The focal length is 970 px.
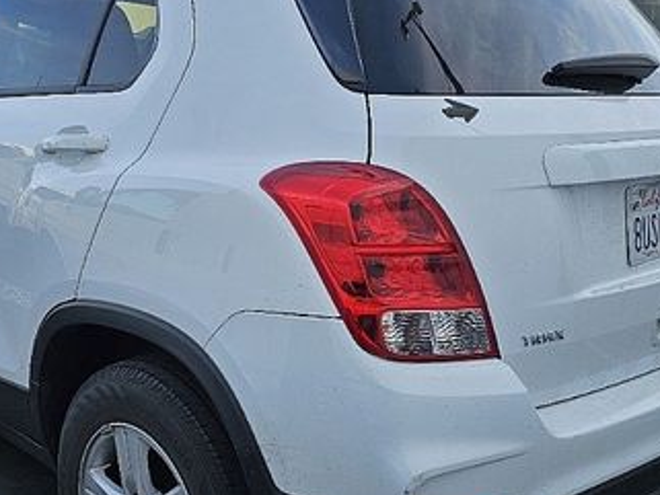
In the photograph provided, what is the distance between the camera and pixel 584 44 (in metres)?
2.42

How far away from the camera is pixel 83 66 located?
2472 mm

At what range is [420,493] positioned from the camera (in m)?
1.78

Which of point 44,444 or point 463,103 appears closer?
point 463,103

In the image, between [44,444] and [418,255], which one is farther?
[44,444]

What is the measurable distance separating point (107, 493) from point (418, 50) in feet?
4.17

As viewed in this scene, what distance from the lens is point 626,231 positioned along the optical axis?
219 cm

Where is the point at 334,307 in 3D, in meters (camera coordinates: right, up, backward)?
(0.01, -0.11, -1.80)

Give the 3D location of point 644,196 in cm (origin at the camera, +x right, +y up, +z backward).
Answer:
(71, 11, -225)

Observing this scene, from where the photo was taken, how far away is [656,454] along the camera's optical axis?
218 centimetres

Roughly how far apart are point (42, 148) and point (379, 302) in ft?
3.56

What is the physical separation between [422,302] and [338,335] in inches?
6.8

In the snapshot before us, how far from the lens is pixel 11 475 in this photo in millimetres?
3388

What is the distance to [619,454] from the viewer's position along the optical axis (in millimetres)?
2076

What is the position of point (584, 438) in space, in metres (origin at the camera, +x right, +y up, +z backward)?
(0.51, -0.39, -1.99)

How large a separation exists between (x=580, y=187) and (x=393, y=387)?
0.63 metres

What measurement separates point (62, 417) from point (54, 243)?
0.53 m

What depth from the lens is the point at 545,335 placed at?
6.48 feet

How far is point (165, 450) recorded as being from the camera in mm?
2089

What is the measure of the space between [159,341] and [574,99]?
1.05m

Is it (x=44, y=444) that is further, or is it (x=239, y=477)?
(x=44, y=444)
